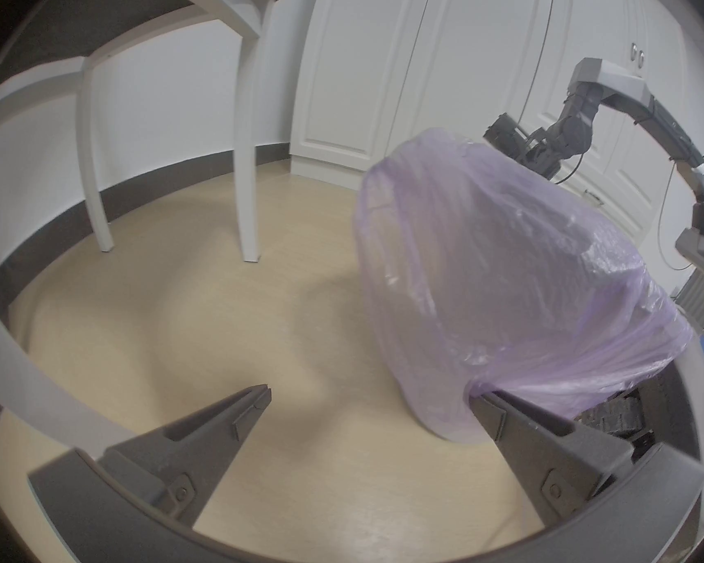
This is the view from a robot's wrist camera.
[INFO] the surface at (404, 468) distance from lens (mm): 167
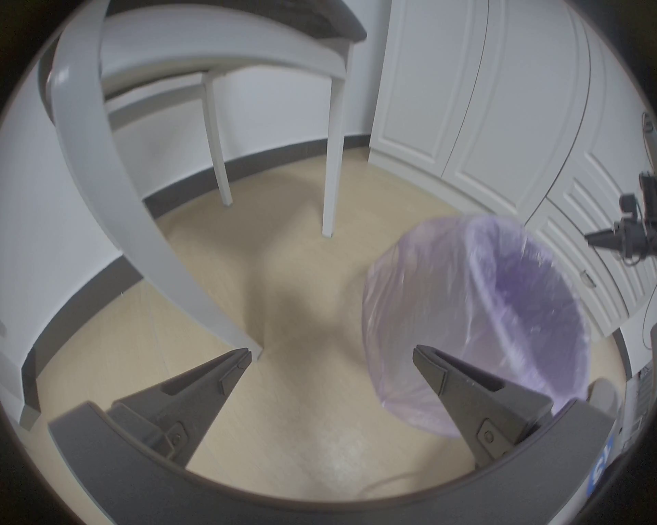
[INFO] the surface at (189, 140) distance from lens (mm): 423
